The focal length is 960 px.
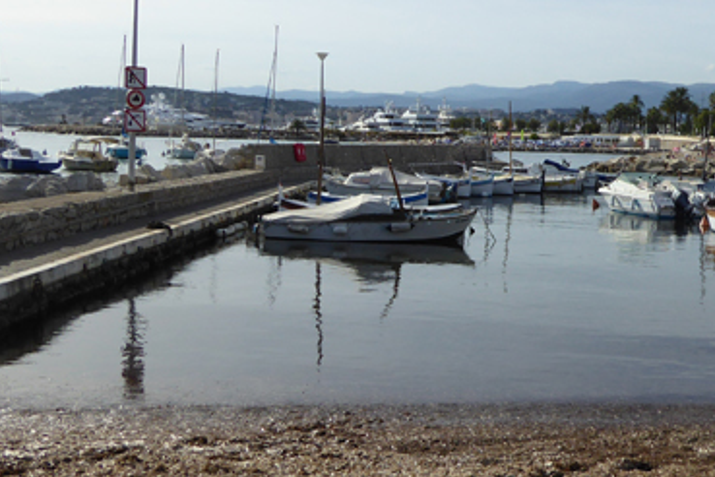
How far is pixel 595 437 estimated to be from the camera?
36.9ft

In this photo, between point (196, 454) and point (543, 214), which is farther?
point (543, 214)

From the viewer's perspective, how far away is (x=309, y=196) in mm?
40774

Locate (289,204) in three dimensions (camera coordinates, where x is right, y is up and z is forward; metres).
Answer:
(-2.57, 1.34, 38.28)

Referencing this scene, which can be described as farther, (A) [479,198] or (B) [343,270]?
(A) [479,198]

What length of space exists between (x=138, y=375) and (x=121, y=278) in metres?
9.05

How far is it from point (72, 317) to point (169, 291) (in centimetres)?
431

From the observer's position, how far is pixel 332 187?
4746cm

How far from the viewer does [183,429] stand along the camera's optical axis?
11.9m

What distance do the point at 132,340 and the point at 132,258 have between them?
716 centimetres

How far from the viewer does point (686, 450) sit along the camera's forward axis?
34.2 feet

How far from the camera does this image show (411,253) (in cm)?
3341

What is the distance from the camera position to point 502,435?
37.6 feet

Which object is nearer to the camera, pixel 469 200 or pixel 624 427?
pixel 624 427

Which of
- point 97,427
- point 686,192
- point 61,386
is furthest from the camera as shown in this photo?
point 686,192

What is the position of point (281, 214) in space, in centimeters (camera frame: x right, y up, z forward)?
(-255, 85, 3403)

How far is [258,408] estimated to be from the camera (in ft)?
43.2

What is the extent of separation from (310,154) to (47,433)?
6048 cm

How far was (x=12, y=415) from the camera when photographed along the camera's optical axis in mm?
12568

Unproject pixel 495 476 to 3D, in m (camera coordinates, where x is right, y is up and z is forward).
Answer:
(1.32, -2.26, 9.11)

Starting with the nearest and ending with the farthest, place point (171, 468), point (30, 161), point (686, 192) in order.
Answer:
point (171, 468), point (686, 192), point (30, 161)

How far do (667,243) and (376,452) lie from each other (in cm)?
3018

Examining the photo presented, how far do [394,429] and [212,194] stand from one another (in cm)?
3095
